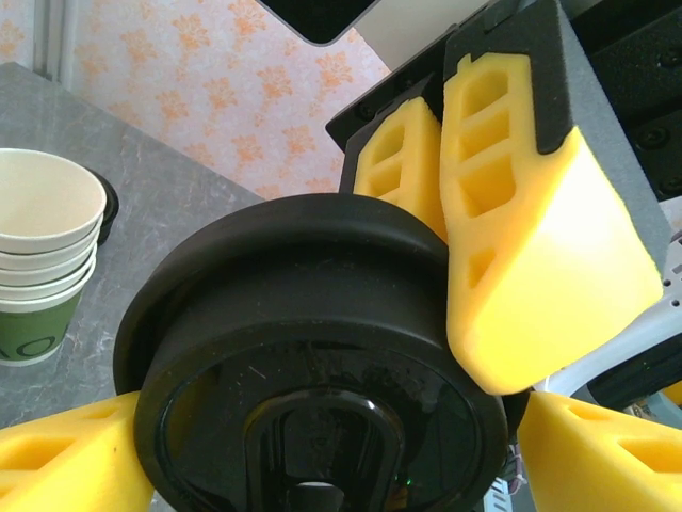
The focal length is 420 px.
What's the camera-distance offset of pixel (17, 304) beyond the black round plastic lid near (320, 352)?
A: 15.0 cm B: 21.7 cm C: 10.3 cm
B

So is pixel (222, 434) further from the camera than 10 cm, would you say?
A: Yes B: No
B

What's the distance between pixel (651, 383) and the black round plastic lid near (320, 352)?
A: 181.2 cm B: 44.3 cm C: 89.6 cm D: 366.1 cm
B

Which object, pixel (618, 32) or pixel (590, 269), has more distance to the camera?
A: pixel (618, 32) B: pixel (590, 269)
A

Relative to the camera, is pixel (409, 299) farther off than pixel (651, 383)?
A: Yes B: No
B

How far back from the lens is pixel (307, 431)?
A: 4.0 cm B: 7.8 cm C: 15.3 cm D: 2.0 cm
B

